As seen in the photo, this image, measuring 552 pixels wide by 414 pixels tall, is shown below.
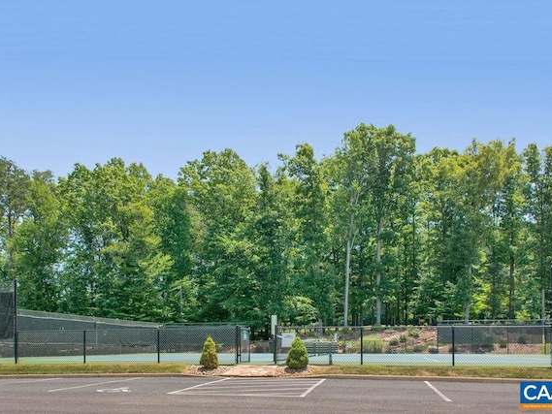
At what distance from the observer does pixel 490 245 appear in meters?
53.0

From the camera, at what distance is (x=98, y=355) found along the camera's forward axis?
110 ft

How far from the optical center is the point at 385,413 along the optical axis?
13615 millimetres

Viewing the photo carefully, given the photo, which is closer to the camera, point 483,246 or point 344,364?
point 344,364

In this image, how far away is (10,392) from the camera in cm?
1849

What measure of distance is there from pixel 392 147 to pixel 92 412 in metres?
44.2

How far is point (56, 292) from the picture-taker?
5083 centimetres

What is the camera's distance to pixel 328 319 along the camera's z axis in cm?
5412

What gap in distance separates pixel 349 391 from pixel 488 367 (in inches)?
281

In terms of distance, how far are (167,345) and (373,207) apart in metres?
26.6

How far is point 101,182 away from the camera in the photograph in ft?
167

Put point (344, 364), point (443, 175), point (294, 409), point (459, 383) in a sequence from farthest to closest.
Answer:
point (443, 175) → point (344, 364) → point (459, 383) → point (294, 409)

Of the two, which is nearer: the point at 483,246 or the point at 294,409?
the point at 294,409

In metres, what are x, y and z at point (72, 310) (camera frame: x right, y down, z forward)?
(-17.82, 9.08, 48.92)

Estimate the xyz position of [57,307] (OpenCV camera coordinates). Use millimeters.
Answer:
(-19740, 9125, 50580)

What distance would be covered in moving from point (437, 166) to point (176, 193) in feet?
88.0

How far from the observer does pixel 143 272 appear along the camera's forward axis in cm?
4795

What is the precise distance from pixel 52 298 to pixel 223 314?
1583cm

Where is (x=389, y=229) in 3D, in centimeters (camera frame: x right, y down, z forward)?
(1142, 225, 5624)

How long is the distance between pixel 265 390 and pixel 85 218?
121ft

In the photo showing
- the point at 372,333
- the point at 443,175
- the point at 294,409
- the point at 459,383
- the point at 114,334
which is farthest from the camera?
the point at 443,175

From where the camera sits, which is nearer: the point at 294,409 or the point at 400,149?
the point at 294,409

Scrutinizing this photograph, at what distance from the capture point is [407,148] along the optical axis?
54.1 metres
